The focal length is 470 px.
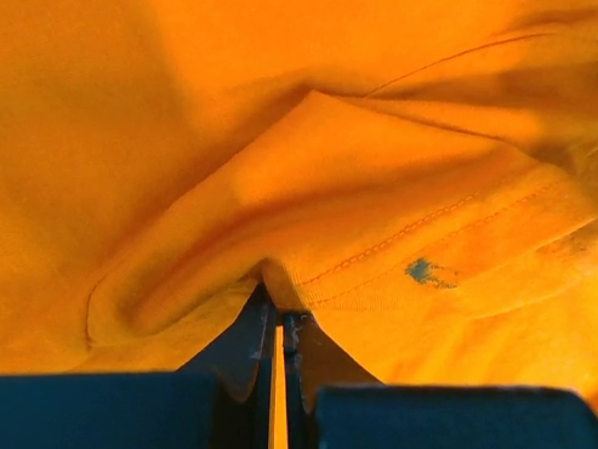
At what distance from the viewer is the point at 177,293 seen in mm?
120

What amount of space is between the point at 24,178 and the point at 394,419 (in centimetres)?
11.3

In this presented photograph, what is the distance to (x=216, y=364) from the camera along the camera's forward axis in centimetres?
8.5

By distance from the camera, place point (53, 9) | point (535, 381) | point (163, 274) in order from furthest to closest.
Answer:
point (535, 381)
point (163, 274)
point (53, 9)

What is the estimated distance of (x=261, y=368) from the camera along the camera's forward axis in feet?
0.275

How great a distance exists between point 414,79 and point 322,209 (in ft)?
0.146

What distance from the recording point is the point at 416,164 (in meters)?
0.131

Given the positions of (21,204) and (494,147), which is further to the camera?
(494,147)

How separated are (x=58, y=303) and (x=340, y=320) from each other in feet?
0.288

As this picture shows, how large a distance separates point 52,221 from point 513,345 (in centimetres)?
17.0

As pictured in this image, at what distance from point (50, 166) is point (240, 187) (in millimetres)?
47

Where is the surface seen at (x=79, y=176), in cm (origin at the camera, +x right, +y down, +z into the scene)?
(-5.6, -1.2, 11.8)

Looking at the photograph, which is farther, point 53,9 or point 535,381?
point 535,381

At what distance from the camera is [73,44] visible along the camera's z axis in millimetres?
106

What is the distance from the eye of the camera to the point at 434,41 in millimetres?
127

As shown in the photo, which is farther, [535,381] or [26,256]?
[535,381]

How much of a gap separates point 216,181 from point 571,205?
0.101m

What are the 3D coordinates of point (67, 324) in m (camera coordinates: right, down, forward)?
(-0.063, 0.027, 0.126)

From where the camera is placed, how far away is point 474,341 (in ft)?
0.606

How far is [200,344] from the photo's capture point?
14.3 centimetres

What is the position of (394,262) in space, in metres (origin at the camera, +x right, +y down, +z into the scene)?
(0.025, 0.010, 0.124)

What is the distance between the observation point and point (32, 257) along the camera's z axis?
12.1cm

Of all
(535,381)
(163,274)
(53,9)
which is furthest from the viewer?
(535,381)
